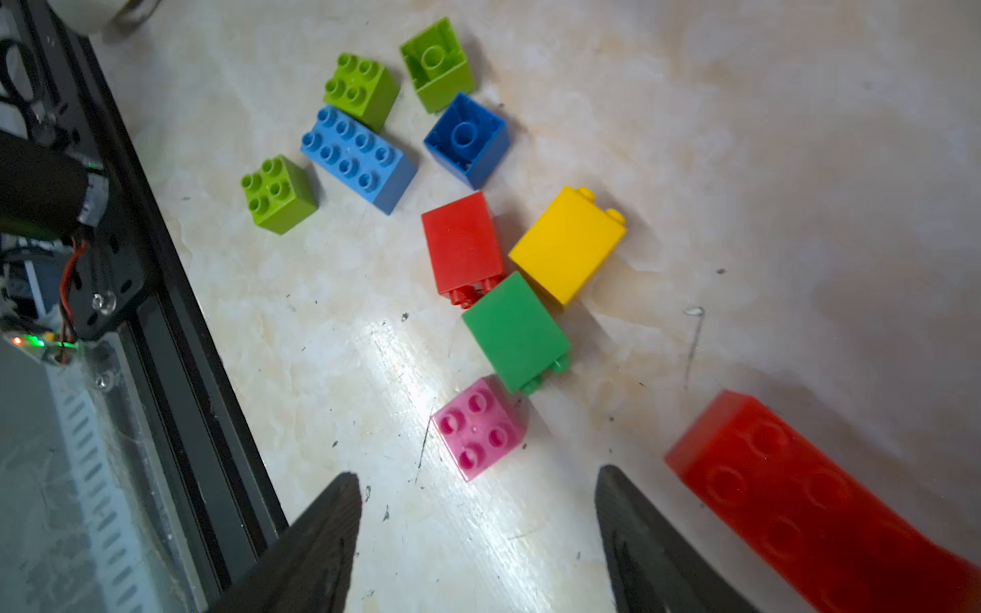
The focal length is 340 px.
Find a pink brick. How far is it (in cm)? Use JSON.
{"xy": [478, 424], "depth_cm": 15.6}
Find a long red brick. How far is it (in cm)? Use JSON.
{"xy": [796, 488], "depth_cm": 9.2}
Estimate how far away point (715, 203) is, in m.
0.162
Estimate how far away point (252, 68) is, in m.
0.254
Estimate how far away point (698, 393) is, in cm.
15.3
